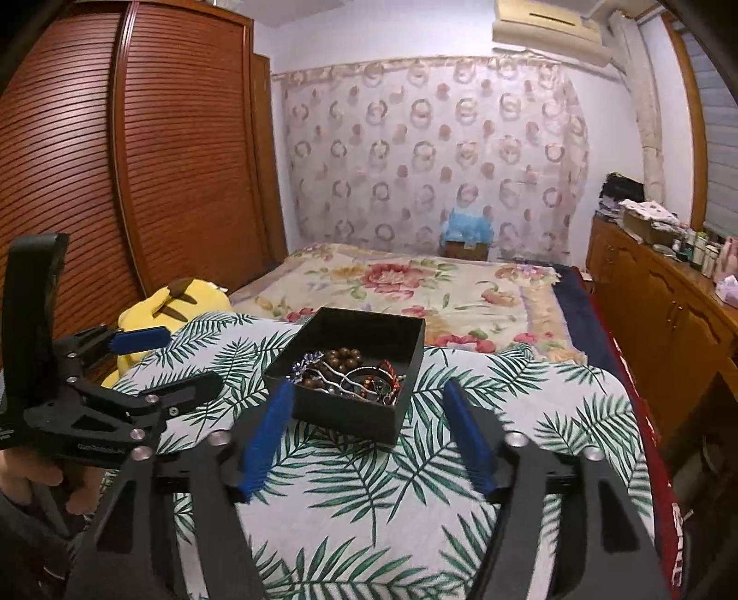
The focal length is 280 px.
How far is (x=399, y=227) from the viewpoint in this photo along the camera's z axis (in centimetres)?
210.0

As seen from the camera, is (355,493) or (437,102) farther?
(437,102)

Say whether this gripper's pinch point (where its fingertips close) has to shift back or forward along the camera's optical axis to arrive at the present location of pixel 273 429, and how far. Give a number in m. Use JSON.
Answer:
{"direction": "back", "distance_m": 0.040}

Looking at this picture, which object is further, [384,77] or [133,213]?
[384,77]

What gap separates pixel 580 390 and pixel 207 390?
1.167ft

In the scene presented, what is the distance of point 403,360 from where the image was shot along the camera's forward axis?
1.068ft

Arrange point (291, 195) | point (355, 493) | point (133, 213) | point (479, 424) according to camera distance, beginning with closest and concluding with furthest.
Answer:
1. point (479, 424)
2. point (355, 493)
3. point (133, 213)
4. point (291, 195)

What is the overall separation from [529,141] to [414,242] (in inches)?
46.81

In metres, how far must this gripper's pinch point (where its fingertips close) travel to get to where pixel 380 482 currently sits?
0.128

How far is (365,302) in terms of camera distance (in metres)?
1.055

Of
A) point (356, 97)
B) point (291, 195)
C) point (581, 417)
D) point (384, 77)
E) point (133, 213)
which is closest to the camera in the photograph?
point (581, 417)

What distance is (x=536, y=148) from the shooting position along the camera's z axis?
1460 mm

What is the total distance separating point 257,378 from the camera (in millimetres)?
324

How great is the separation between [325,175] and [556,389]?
2.209 m

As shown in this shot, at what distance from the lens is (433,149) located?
174.5cm

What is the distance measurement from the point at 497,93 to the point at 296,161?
65.06 inches

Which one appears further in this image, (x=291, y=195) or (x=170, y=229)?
(x=291, y=195)

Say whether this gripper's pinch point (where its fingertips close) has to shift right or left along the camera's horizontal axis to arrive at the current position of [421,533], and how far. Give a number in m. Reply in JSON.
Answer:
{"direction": "right", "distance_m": 0.039}

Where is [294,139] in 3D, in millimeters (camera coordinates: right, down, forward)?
(-590, -1403, 1955)

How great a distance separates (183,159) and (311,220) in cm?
152.8

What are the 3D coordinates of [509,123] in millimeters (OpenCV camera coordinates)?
(979, -1292, 1454)

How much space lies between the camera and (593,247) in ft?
5.167

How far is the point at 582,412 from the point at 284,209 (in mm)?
2465

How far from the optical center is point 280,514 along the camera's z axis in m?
0.178

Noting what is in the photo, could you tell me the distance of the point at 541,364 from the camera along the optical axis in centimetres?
29.2

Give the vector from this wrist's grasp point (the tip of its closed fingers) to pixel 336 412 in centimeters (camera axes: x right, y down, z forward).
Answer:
(-2.8, 5.0, 10.4)

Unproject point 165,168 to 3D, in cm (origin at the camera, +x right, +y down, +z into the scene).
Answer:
(-72.2, -51.2, 72.7)
